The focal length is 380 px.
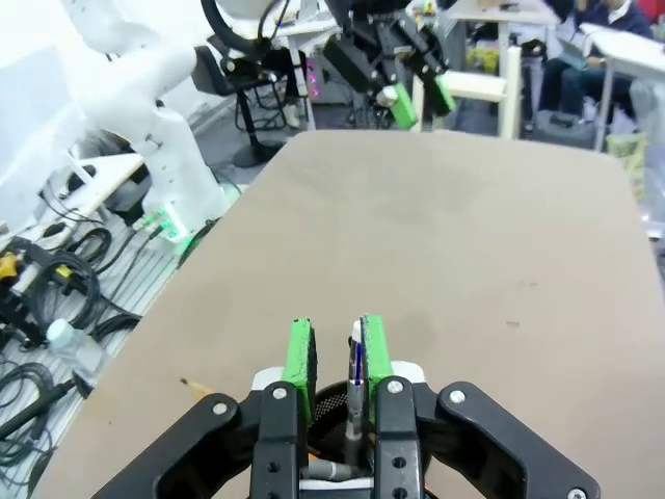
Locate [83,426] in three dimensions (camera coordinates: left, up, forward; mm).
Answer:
(268, -181, 314)

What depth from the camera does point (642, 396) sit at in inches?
9.45

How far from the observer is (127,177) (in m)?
0.88

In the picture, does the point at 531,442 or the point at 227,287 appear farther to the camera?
the point at 227,287

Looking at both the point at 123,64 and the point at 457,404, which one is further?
the point at 123,64

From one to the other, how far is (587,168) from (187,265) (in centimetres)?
60.3

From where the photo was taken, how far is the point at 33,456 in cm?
41.6

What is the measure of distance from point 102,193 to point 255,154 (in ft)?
6.00

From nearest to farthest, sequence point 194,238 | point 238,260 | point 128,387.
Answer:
point 128,387, point 238,260, point 194,238

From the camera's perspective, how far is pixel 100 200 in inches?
32.26

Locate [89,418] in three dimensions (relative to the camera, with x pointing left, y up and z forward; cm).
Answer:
(26.2, -17.2, 32.1)

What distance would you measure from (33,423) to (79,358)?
191 mm

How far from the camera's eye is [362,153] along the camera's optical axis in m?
0.60

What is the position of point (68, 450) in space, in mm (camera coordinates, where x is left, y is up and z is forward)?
(282, -205, 293)

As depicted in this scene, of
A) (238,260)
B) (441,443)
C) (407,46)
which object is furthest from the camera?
(238,260)

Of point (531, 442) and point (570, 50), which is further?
point (570, 50)

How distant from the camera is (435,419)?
0.09 meters

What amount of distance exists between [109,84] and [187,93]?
110.54 inches

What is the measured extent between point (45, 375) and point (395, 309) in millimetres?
653

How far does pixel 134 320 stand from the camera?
589 millimetres

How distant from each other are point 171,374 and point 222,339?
67mm

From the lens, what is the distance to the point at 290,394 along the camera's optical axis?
9.7 cm

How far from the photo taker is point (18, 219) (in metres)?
0.79
